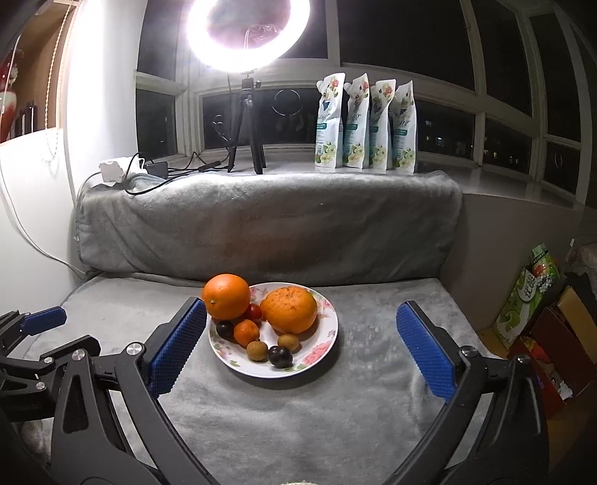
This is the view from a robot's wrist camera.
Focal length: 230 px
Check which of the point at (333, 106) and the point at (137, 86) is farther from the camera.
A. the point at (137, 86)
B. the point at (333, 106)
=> A.
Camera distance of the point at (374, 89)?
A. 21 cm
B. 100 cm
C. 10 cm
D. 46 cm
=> D.
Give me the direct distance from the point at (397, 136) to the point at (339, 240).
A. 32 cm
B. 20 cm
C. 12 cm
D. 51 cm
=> A.
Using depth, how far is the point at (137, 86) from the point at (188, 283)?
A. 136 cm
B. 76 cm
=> B.
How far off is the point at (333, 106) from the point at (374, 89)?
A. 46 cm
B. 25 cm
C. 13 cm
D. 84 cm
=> C.
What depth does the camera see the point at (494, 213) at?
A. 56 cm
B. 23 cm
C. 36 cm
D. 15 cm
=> C.
